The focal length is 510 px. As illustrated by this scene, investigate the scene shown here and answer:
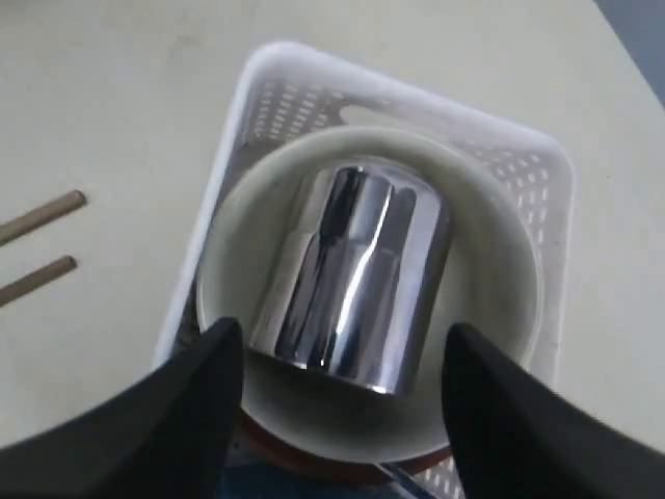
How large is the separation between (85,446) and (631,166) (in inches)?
14.85

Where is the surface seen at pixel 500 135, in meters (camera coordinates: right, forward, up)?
(0.072, 0.221, 0.040)

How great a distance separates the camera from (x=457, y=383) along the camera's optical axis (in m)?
0.107

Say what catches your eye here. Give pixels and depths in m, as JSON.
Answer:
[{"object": "cup", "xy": [342, 333], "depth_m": 0.179}]

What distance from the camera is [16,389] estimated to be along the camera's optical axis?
0.747ft

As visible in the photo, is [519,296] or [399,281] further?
[519,296]

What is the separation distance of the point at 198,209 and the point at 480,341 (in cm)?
18.7

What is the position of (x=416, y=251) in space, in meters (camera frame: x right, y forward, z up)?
(0.030, 0.183, -0.008)

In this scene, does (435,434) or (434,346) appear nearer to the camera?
(435,434)

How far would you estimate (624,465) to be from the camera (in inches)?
2.52

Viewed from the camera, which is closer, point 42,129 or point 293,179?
point 293,179

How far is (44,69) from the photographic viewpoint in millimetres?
250

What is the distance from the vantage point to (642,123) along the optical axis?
360mm

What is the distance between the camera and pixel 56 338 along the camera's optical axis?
0.235 m

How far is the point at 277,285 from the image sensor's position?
7.59 inches

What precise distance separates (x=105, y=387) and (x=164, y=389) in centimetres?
18.0

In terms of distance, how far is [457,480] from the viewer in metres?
0.236

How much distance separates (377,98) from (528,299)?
0.102 m
